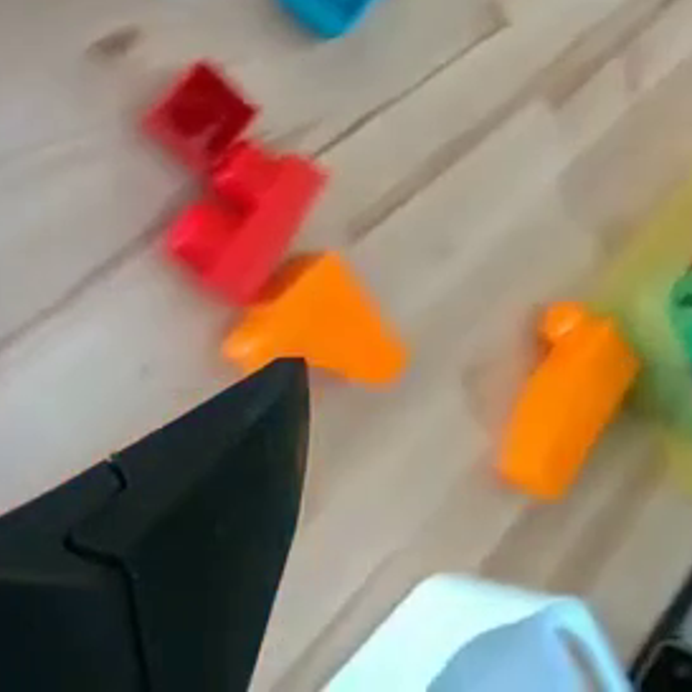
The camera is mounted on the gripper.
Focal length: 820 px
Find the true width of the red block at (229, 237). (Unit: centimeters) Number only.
3.7
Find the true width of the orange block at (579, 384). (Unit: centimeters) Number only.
4.9
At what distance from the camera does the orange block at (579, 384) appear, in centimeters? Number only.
43.5
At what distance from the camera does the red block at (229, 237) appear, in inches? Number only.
12.8
